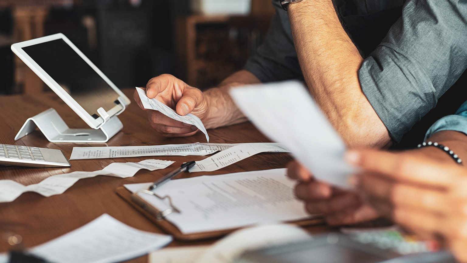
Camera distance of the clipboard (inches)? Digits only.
31.1
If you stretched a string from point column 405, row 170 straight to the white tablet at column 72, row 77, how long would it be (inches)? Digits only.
28.2
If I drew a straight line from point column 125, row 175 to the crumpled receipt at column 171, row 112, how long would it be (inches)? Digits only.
8.5
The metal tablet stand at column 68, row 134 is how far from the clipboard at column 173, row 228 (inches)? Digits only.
18.8
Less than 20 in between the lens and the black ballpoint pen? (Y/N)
N
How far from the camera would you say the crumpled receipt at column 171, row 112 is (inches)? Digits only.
44.8
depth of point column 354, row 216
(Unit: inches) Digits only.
30.8
